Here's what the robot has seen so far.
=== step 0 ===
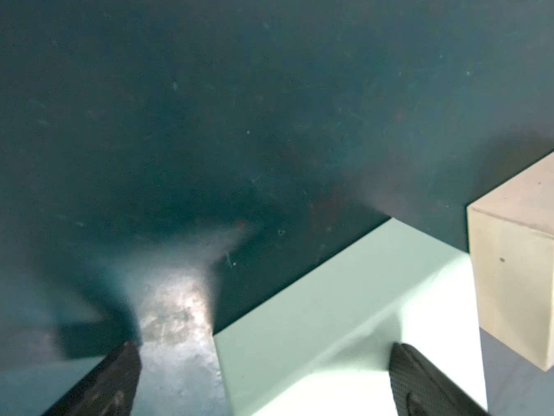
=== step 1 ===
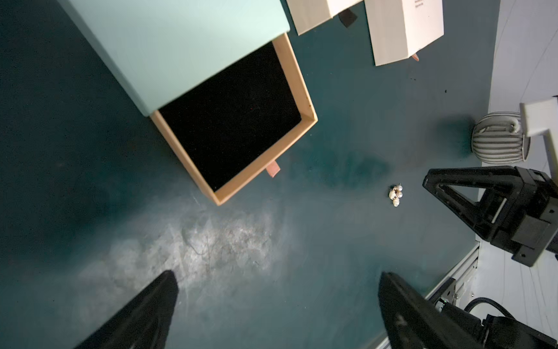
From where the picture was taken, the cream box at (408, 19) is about 19.3 centimetres away.
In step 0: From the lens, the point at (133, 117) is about 7.7 centimetres away.
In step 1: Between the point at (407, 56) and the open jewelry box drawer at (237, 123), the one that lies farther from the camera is the point at (407, 56).
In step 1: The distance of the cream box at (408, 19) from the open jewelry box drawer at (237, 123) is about 18.6 centimetres.
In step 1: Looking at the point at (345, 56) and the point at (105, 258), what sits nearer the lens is the point at (105, 258).
